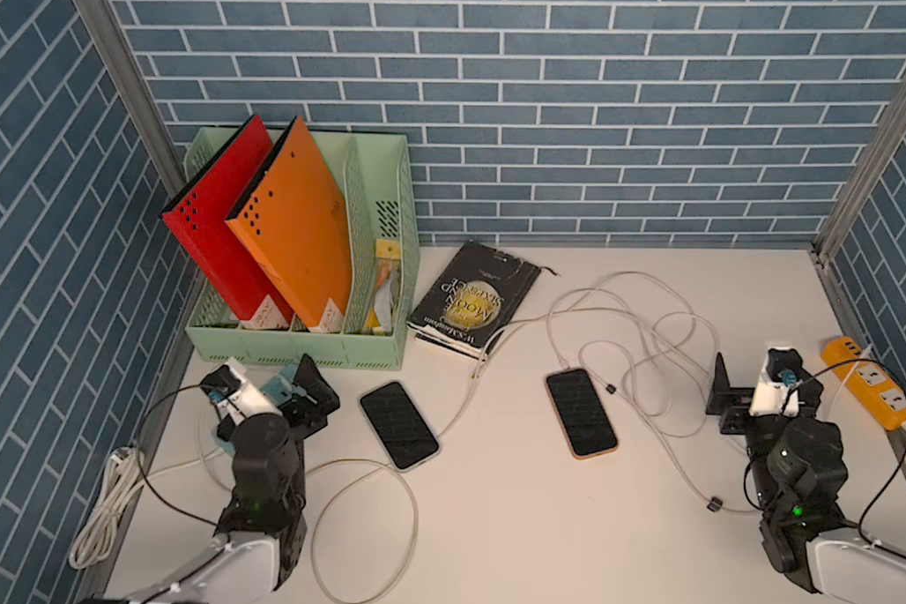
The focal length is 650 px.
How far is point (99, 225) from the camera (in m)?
0.924
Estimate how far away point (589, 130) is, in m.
1.071
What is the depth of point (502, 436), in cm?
97.6
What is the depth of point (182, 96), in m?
1.023
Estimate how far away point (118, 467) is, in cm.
94.7
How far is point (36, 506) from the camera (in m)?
0.793
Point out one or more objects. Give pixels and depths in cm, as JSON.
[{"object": "orange folder", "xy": [300, 219], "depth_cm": 100.5}, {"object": "red folder", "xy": [195, 218], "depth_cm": 87.6}]
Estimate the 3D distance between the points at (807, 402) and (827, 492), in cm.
14.0
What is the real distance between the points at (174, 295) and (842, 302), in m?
1.230
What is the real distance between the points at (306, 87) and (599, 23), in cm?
45.9
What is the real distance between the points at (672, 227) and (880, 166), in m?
0.358
